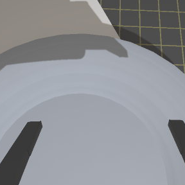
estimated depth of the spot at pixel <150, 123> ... 6.0 inches
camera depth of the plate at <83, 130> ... 6.1 inches
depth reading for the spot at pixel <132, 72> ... 6.3 inches
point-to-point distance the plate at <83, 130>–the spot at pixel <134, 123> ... 1.8 inches
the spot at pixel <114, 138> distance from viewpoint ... 6.0 inches
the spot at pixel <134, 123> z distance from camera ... 6.1 inches
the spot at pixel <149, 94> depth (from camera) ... 6.1 inches
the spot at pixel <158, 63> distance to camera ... 6.1 inches
